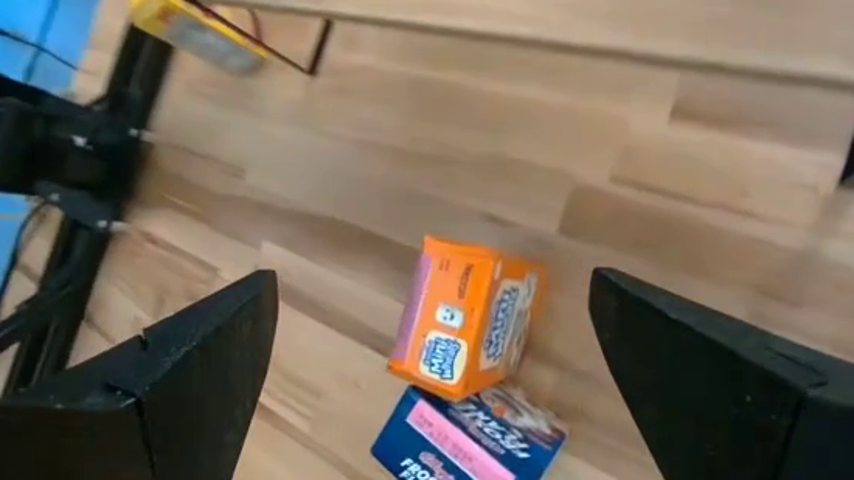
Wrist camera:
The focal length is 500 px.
In the left-right direction, how far is the blue cereal box at 483,437 from the fingers (millimetres)? Roughly is fine. Answer in JSON. Count right as positive.

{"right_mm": 34}

How far is it from the fingertips to the orange box at 477,295 (millimetres)? Roughly is fine. Answer in JSON.

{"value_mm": 137}

Seen from my wrist camera, is the blue cereal box at 483,437 above or below my line, and how far (millimetres)? Roughly is fine. Answer in JSON. Count up as positive.

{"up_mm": -135}

